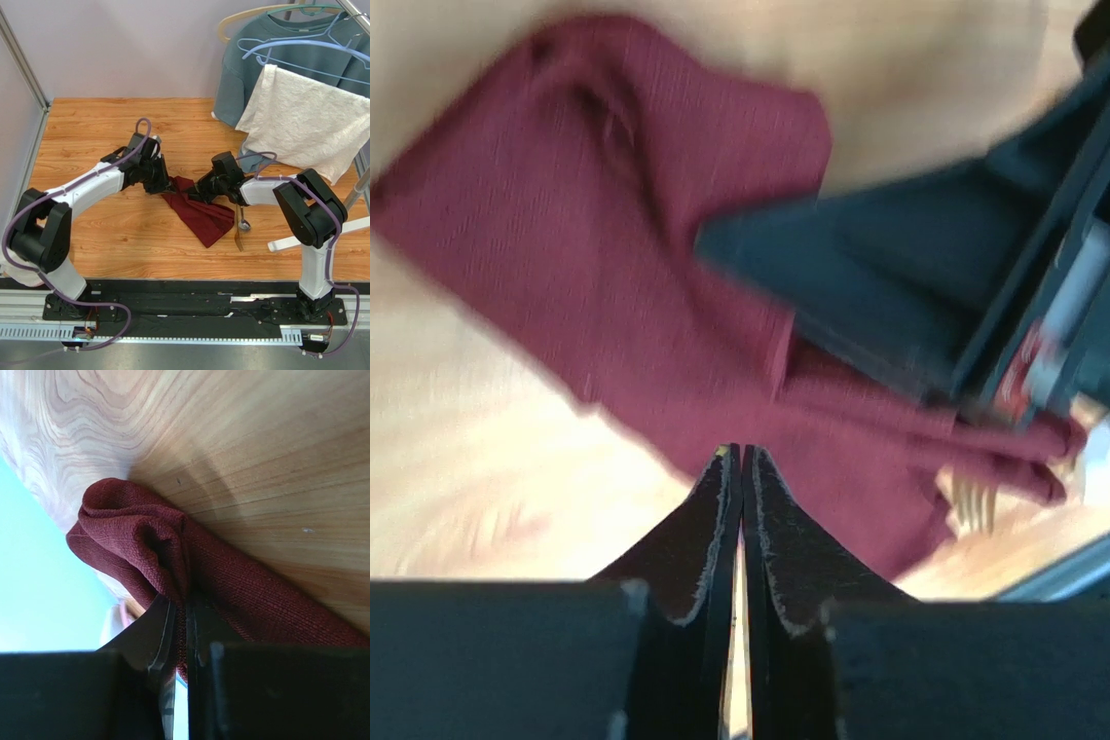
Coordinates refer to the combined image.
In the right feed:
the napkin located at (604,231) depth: 19 centimeters
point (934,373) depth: 16 centimeters
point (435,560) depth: 21 centimeters
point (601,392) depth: 21 centimeters
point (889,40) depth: 22 centimeters
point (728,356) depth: 21 centimeters
